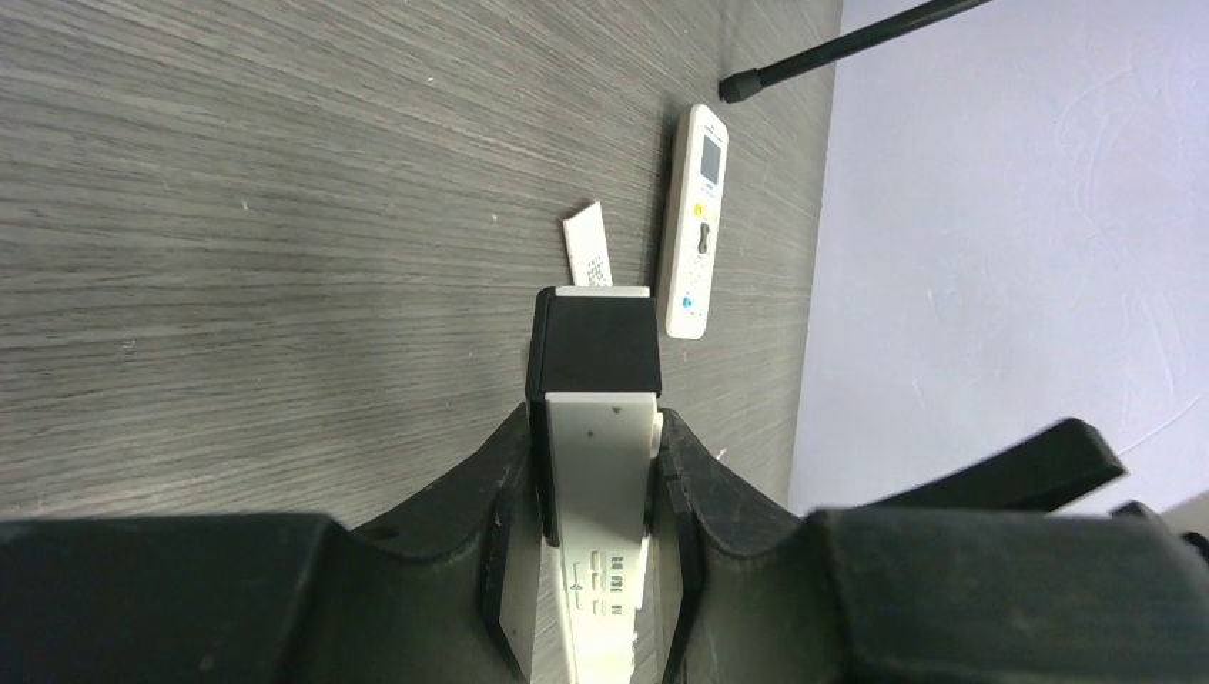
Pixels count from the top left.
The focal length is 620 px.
<question>From the image, estimate how long the white remote control at pixel (699, 164) really is. Report lengths in cm.</question>
<answer>13.0 cm</answer>
<question>depth from camera for the white remote control at pixel (699, 164)
Report lengths in cm.</question>
<answer>34.5 cm</answer>
